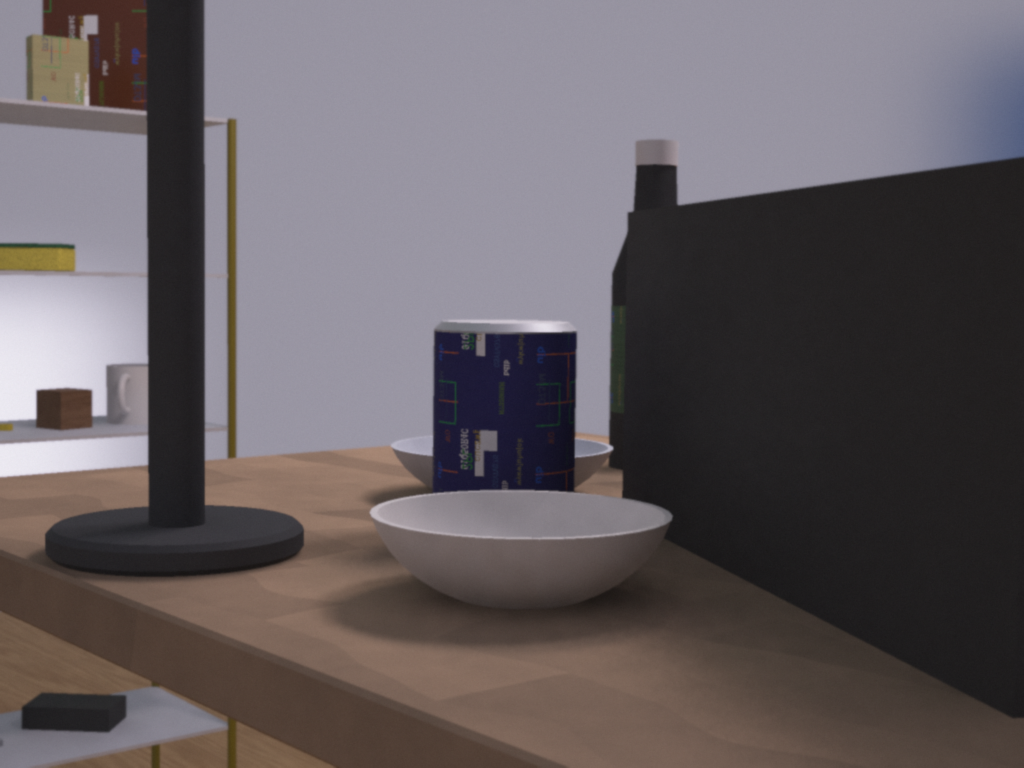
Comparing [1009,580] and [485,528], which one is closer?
[1009,580]

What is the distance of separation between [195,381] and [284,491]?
22.5 cm

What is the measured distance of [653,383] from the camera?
29.54 inches

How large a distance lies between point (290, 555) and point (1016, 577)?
1.128ft

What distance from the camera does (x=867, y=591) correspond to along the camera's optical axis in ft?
1.719

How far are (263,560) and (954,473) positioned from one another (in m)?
0.316

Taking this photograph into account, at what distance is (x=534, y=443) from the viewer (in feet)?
2.331

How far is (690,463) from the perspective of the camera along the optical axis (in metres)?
0.698

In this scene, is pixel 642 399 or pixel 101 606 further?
pixel 642 399

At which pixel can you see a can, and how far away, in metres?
(504, 406), 0.706 metres

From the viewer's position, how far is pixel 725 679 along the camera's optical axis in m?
0.473

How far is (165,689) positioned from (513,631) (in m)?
2.511

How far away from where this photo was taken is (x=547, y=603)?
1.851ft

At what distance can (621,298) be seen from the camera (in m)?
0.999

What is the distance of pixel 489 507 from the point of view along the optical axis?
653 millimetres

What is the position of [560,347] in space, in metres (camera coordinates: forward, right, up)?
(0.716, 0.024, 0.018)

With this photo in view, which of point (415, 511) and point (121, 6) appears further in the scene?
point (121, 6)

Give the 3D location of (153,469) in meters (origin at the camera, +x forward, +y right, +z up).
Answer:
(0.667, -0.167, -0.040)
